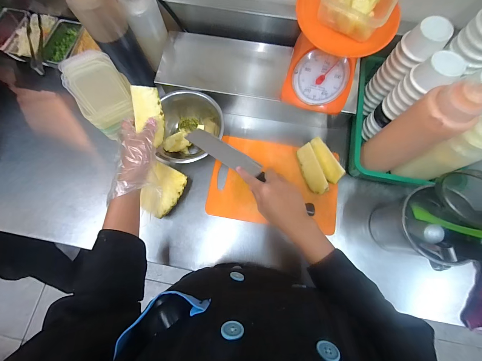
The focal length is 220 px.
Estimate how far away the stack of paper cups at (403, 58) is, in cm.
46.5
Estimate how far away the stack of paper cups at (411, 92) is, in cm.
45.6
